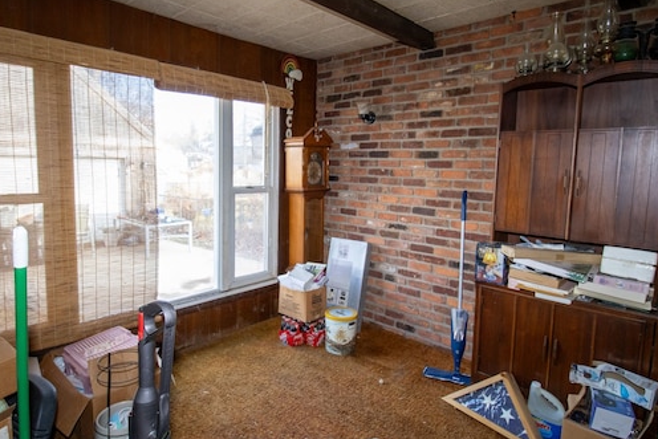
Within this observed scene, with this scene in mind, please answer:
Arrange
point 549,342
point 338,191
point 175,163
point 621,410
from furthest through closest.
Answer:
point 338,191, point 175,163, point 549,342, point 621,410

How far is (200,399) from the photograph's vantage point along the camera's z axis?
7.77ft

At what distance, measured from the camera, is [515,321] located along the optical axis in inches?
96.2

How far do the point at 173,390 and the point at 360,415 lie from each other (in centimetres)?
116

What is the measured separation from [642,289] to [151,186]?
279 cm

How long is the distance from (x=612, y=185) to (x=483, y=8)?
53.0 inches

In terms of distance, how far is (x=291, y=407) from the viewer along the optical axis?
235cm

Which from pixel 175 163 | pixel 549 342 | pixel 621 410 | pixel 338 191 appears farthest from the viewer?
pixel 338 191

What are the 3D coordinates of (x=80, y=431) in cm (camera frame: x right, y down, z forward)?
(-132, 112, 203)

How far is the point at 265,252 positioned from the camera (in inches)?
143

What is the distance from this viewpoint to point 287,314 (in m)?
3.18

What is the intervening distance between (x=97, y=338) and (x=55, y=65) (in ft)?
5.15

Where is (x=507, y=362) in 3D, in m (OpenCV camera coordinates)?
(1.05, 0.85, 2.50)

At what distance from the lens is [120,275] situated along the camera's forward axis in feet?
8.10

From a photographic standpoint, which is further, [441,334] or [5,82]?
[441,334]

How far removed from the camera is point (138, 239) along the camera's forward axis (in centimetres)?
253

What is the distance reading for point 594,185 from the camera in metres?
2.25

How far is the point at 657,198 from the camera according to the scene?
6.82 ft

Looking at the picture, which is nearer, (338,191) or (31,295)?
(31,295)

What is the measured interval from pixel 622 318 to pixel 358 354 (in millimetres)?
1642

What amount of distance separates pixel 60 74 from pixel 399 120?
2.42m

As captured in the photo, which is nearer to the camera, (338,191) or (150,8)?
(150,8)

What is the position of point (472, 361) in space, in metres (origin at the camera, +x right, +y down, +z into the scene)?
(0.90, 0.89, 2.63)
